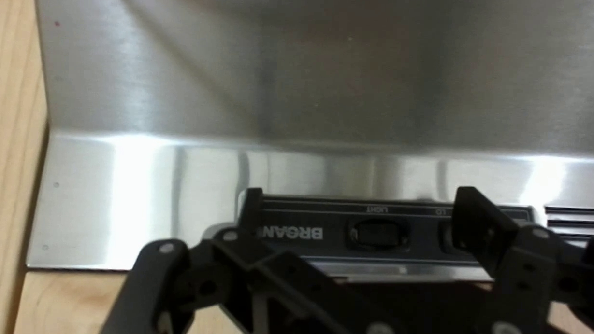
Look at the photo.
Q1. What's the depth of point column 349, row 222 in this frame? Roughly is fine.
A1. about 7 inches

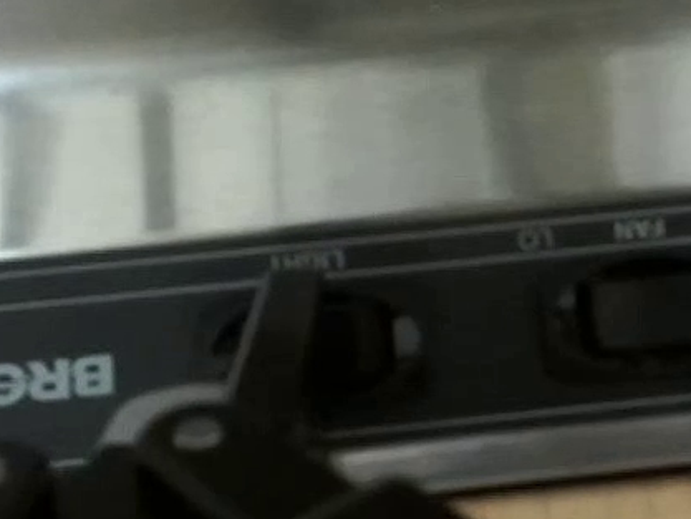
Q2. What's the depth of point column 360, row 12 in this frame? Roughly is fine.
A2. about 7 inches

